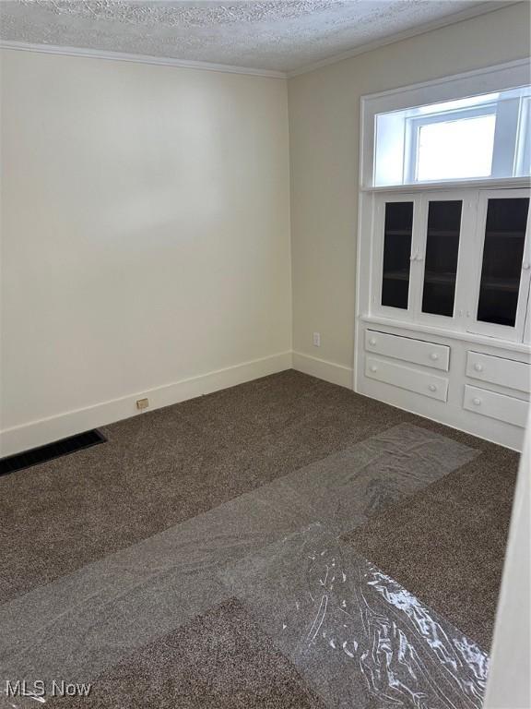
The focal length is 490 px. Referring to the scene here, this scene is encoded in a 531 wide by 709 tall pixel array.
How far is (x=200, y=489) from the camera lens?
107 inches

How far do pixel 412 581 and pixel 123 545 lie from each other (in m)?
1.31

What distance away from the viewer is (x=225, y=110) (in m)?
3.59

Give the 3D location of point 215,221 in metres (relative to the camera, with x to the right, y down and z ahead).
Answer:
(-0.39, -1.02, 3.74)

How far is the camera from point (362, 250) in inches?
142

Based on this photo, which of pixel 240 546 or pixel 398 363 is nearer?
pixel 240 546

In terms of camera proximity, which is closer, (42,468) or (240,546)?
(240,546)

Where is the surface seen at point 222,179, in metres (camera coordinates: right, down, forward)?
(-0.33, -1.33, 3.70)

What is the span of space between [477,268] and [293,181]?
1.74m

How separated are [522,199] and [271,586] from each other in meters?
2.40

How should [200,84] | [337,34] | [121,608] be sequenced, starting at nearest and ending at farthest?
[121,608], [337,34], [200,84]

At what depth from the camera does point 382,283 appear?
11.7ft

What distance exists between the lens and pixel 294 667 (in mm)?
1675

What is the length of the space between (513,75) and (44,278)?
2922mm

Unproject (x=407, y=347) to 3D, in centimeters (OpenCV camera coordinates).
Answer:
(101, -5, 346)

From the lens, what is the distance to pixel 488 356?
118 inches

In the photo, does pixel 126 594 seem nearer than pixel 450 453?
Yes

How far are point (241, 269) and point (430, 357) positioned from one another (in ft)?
5.37

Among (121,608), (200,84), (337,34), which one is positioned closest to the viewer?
(121,608)

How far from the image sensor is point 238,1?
2.29 m

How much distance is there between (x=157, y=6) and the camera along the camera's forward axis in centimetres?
231

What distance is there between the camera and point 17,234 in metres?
2.92

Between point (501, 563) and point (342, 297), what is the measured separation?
2.27 metres
